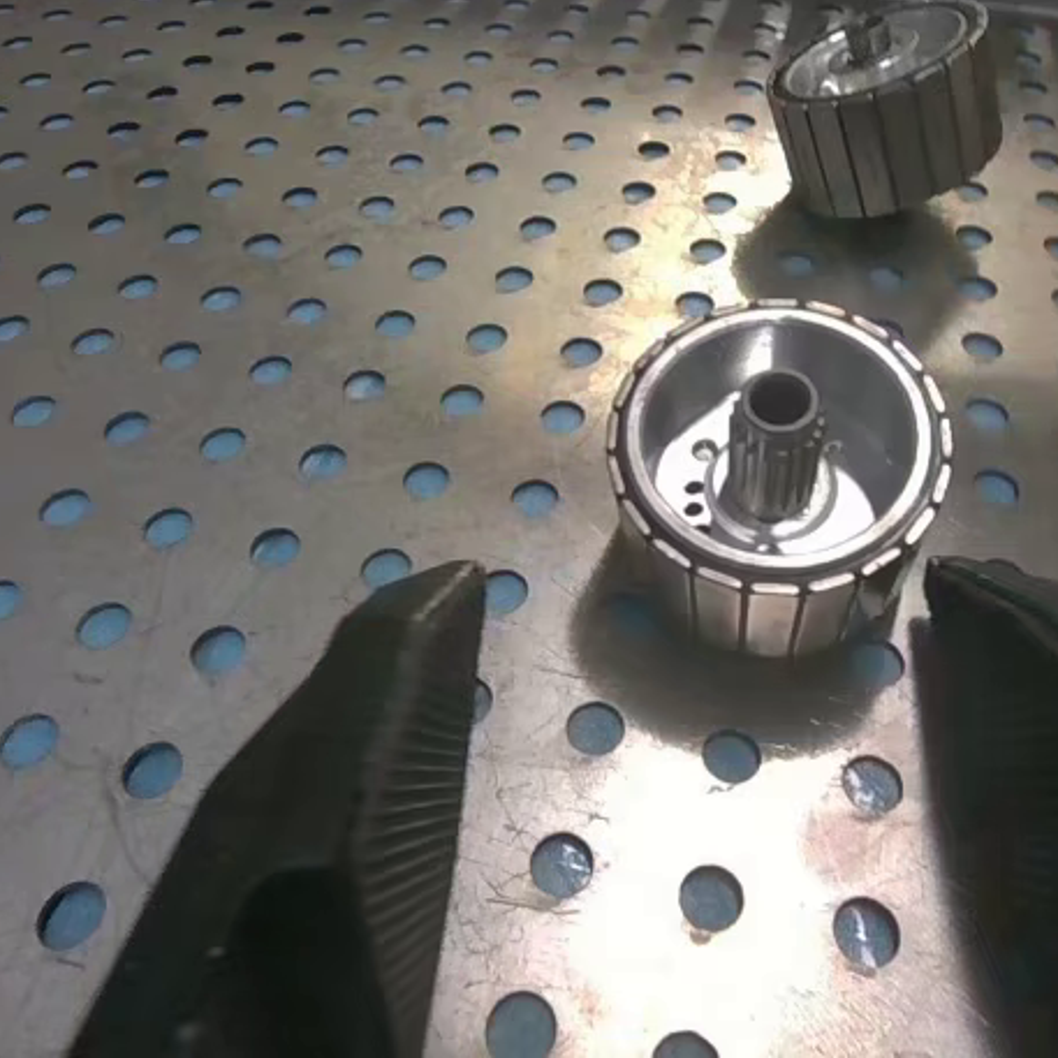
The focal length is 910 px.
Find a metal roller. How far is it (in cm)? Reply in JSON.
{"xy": [887, 114], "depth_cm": 13.8}
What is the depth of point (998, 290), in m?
0.147
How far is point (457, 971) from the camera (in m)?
0.083
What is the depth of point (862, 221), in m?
0.160
